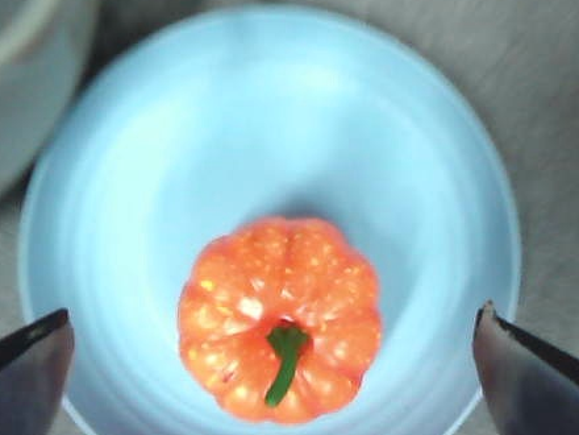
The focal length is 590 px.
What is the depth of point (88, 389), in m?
0.246
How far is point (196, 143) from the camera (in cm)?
26.6
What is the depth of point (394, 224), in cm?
26.1
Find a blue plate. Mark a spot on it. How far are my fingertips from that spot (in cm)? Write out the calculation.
Where the fingertips would meet: at (274, 325), depth ≈ 13.4 cm
Blue plate: at (245, 114), depth ≈ 26.7 cm
Forward = object depth - fingertip depth = 26.7 - 13.4 = 13.3 cm
Right of the fingertips ≈ -1.3 cm
Down from the fingertips ≈ -6.9 cm
Distance = sqrt(forward^2 + right^2 + down^2) = sqrt(13.3^2 + (-1.3)^2 + (-6.9)^2) = 15.0 cm
